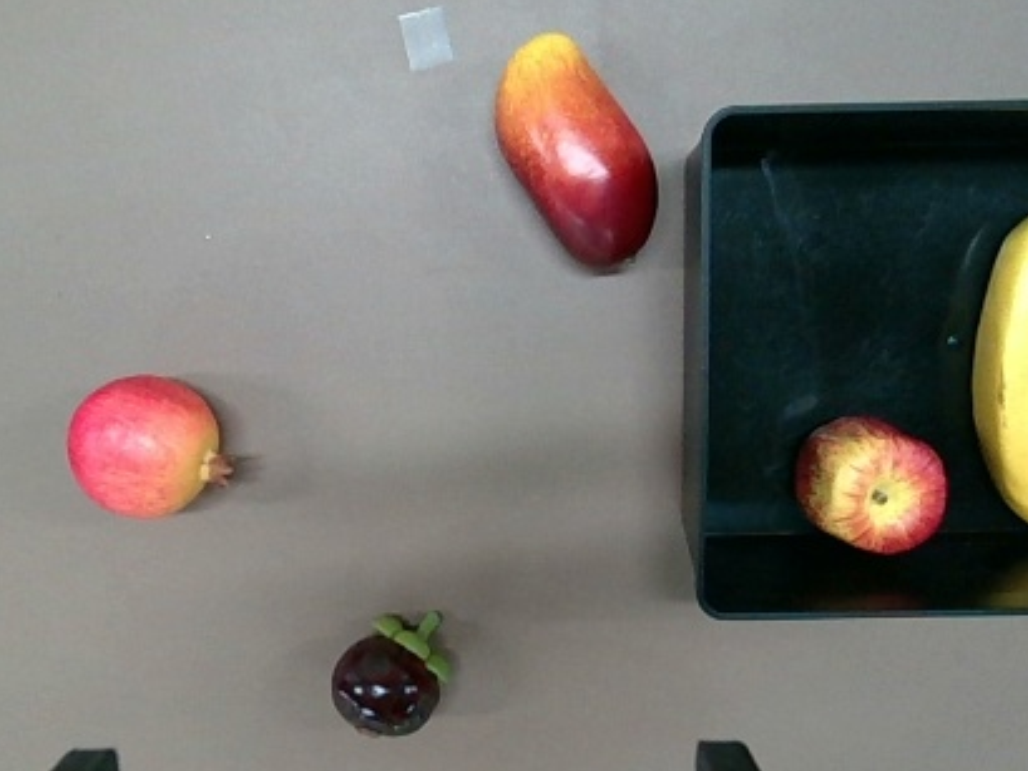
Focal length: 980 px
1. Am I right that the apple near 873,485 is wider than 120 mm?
no
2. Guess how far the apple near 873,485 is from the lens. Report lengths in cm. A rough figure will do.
49 cm
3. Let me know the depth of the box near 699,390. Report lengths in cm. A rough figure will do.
47 cm
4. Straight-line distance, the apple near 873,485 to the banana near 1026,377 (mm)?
104 mm
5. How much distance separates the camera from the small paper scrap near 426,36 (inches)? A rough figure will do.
21 in
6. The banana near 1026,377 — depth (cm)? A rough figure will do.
51 cm
